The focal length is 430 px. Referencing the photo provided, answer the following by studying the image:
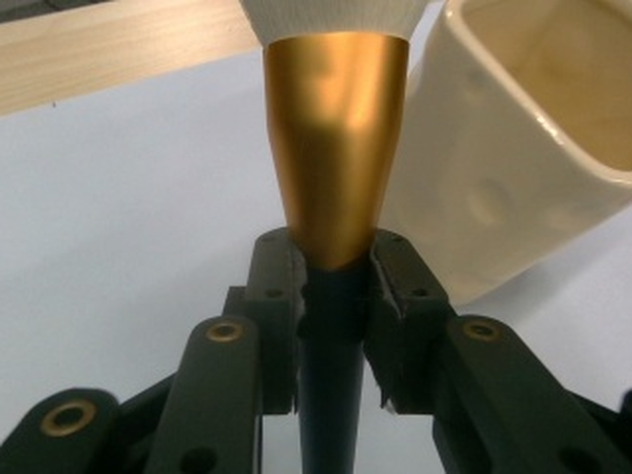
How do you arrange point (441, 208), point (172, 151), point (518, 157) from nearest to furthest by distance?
point (518, 157), point (441, 208), point (172, 151)

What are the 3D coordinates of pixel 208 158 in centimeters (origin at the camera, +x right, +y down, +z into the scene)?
(-5.6, -4.0, 21.9)

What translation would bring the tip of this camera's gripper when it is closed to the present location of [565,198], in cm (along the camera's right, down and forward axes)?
(6.7, -1.7, 1.1)

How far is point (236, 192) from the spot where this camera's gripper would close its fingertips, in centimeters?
11.3

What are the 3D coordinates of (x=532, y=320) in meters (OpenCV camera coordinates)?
(0.104, 0.041, 0.214)

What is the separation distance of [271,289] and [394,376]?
0.025 m

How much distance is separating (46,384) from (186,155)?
0.122m

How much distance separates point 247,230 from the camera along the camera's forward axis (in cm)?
20.5

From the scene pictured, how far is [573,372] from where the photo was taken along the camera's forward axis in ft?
0.678

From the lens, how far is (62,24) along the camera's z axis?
268 millimetres

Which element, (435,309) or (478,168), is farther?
(478,168)

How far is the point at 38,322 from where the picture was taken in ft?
0.548

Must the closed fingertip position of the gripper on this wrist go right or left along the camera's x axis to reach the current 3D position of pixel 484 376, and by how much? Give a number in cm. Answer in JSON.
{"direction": "right", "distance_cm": 1.8}

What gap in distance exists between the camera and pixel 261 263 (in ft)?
0.258

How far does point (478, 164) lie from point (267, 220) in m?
0.104

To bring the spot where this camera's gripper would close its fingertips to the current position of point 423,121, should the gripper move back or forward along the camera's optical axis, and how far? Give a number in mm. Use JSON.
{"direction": "forward", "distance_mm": 41}

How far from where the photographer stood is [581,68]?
0.581 ft

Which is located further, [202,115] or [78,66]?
[78,66]

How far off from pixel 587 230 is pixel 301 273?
100 mm

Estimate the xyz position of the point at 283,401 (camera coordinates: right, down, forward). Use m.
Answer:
(-0.006, 0.028, 0.072)

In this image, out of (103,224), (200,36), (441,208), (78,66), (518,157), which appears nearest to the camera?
(518,157)

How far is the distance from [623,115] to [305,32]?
0.161m

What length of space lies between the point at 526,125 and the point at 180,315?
0.477 feet

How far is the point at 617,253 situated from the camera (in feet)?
0.801

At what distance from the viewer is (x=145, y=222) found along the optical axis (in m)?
0.196

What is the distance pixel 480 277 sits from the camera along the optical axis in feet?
0.561

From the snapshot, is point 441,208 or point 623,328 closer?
point 441,208
